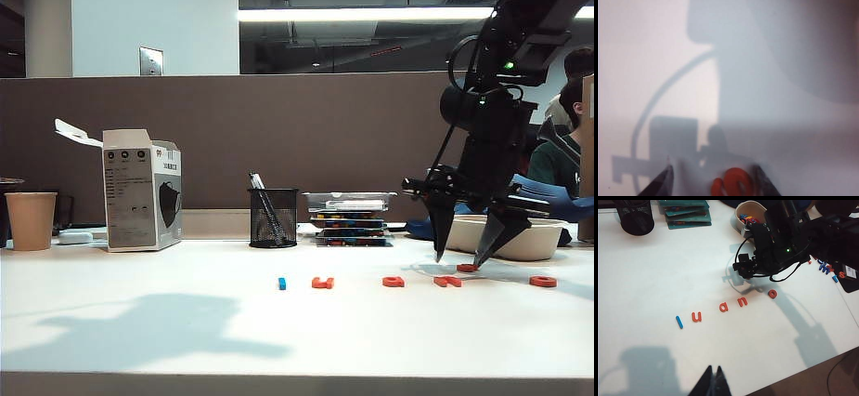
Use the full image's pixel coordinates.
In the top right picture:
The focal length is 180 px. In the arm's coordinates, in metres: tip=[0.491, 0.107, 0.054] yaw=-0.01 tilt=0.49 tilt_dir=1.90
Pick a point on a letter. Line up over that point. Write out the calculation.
Letter: at (730, 184)
Where the gripper would land: (718, 160)
Gap right in the picture ≈ 0.008 m
Gap up in the picture ≈ -0.010 m
Picture right, in the arm's axes = (cos(yaw), sin(yaw)) = (cos(-0.01), sin(-0.01)) = (1.000, -0.010)
Picture up, in the arm's axes = (-sin(yaw), cos(yaw)) = (0.010, 1.000)
Move = gap right · picture right + gap up · picture up = 0.008 · (1.000, -0.010) + (-0.010) · (0.010, 1.000) = (0.008, -0.010) m
Goal = tip + move = (0.491, 0.107) + (0.008, -0.010) = (0.499, 0.097) m
Length of the move = √(0.008² + (-0.010)²) = 0.013 m
Lined up to begin with (within 0.02 m)? 0.013 < 0.02, so yes
